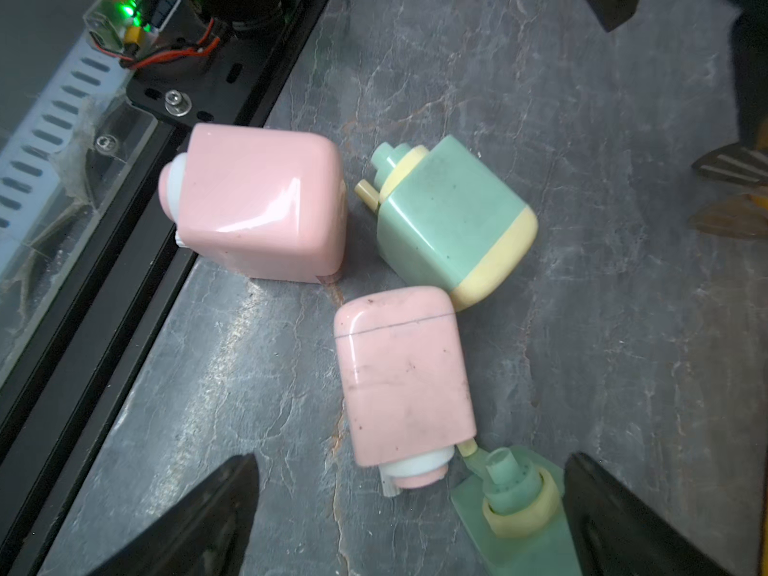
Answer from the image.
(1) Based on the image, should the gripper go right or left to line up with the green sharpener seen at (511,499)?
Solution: right
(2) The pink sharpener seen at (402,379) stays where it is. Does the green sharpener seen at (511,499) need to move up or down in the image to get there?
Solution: up
